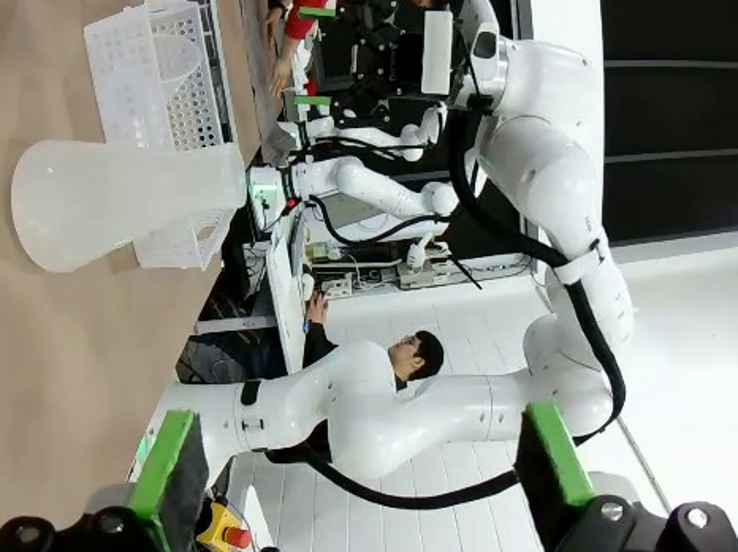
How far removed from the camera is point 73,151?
1.214ft

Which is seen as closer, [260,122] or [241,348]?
[260,122]

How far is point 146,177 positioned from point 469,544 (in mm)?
2812

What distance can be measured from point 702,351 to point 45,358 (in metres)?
4.371

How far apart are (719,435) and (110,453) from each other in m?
3.667

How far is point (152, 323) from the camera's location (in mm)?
609

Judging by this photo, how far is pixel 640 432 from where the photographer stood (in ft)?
10.576

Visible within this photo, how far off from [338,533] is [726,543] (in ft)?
10.071

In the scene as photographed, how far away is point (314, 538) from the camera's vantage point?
110.92 inches

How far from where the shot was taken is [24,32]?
1.209 ft

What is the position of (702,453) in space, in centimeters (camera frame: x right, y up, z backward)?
(202.6, -109.0, -297.0)

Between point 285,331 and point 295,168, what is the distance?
607 mm

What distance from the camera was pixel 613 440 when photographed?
3.196 m

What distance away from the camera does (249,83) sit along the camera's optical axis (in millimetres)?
1911

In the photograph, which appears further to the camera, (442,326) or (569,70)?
(442,326)

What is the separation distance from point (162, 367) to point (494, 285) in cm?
458.6

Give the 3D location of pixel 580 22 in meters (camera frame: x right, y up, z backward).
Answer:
(1.616, 1.915, -3.867)

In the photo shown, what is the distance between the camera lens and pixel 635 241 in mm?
5050

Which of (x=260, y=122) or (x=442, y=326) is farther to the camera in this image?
(x=442, y=326)

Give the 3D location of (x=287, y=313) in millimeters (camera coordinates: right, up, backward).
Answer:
(-306, -143, -2135)

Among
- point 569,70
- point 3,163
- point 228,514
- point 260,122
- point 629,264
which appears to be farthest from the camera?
point 629,264

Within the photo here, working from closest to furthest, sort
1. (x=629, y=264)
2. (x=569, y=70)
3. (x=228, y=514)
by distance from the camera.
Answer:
(x=569, y=70)
(x=228, y=514)
(x=629, y=264)

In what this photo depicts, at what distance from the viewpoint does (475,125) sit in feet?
1.949
